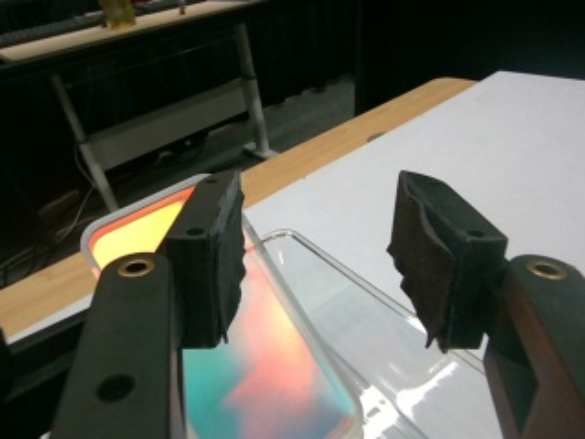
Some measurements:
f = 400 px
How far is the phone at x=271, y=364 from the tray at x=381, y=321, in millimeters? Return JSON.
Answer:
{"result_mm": 94}
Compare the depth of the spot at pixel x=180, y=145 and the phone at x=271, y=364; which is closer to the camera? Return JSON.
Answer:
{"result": "phone at x=271, y=364"}
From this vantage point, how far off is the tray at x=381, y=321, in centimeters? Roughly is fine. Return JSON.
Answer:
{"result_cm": 25}
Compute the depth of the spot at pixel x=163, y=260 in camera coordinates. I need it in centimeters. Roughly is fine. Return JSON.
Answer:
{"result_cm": 8}
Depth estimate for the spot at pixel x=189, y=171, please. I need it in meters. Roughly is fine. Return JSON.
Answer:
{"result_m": 1.88}
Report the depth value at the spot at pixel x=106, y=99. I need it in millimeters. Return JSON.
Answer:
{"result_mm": 1618}
